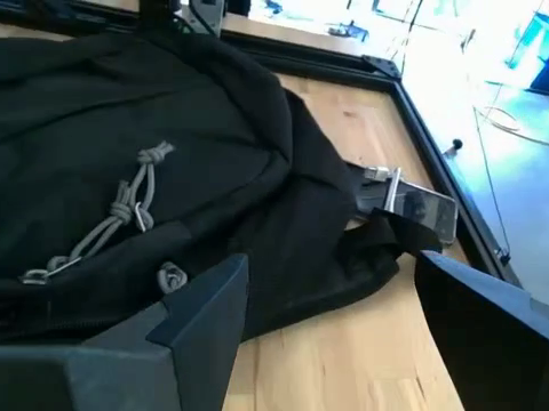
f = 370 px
Question: Tell me how far it is between the spot at x=507, y=347 and the spot at x=211, y=270. (Unit: mm)
Answer: Around 65 mm.

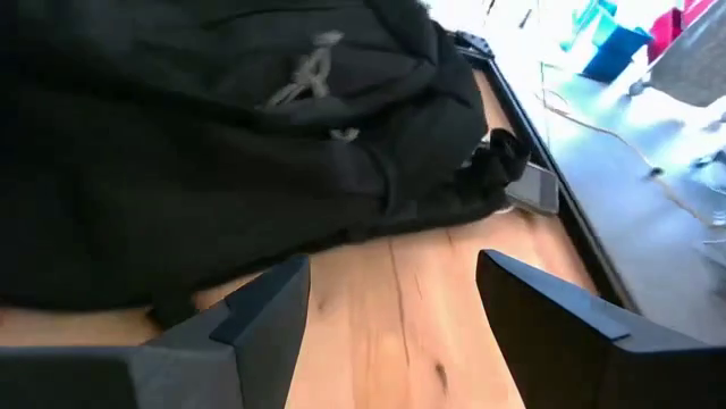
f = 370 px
Question: Tell me how far it is between the spot at x=184, y=326 and the spot at x=429, y=115. (Unit: mm)
Answer: Around 263 mm.

